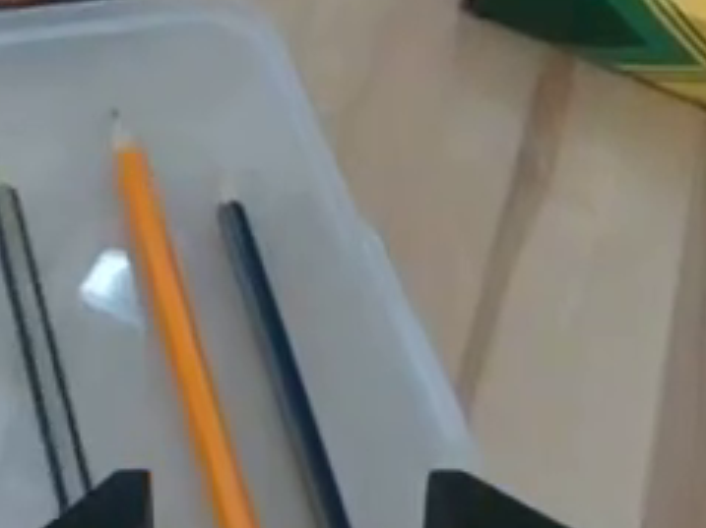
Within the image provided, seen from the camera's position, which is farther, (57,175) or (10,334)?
(57,175)

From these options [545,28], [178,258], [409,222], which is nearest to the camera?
[178,258]

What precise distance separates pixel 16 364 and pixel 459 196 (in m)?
0.12

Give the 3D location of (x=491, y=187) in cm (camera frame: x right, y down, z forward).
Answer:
(3.5, -1.9, 26.1)

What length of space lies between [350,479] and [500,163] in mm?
102

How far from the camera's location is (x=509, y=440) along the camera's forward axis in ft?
0.72

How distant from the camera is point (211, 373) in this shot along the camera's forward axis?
0.21m

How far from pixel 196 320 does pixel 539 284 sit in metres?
0.09

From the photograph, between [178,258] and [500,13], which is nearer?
[178,258]

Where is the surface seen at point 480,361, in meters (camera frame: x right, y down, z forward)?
(0.029, 0.023, 0.231)

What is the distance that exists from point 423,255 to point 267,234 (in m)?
0.04

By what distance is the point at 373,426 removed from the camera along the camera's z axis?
0.22 m

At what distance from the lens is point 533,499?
0.21m

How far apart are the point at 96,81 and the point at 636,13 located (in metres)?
0.15

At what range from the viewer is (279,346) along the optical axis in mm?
214

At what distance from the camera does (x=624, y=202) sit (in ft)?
0.88

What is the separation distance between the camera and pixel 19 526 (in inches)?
7.11

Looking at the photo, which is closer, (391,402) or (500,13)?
(391,402)

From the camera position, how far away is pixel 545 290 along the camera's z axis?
247 mm

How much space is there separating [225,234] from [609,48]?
0.13 meters

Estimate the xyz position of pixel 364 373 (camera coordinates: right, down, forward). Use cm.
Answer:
(0.2, 2.6, 22.3)

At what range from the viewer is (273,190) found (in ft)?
0.81

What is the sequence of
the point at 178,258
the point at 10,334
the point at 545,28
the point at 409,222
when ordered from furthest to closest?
the point at 545,28
the point at 409,222
the point at 178,258
the point at 10,334
